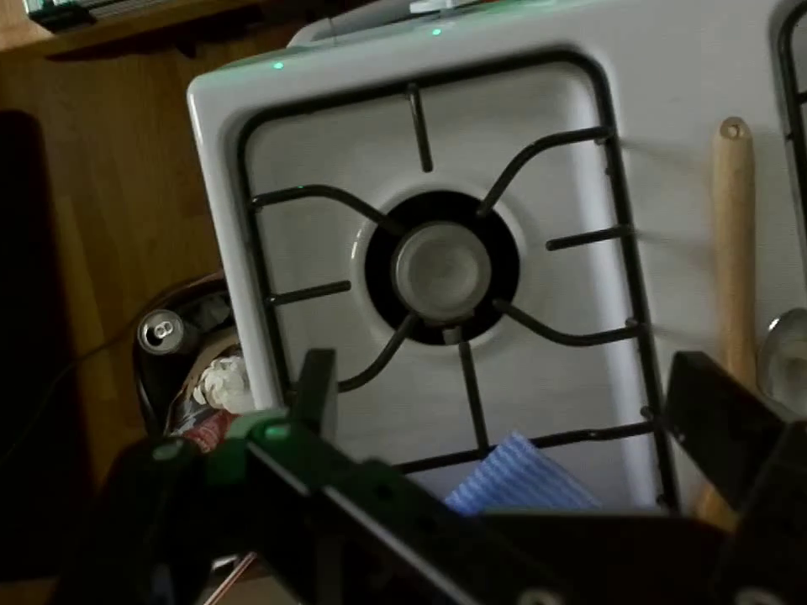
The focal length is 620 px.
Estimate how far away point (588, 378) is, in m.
0.400
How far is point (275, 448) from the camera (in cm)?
11.0
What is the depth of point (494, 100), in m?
0.388
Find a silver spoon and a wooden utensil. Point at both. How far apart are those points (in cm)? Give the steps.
Silver spoon: pixel (793, 358), depth ~ 37.2 cm
Wooden utensil: pixel (734, 253), depth ~ 36.6 cm
Gap across the image ~ 7.4 cm
Depth gap = 37.2 - 36.6 = 0.6 cm
Total distance = sqrt(gap across the image**2 + depth gap**2) = sqrt(7.4**2 + 0.6**2) = 7.4 cm
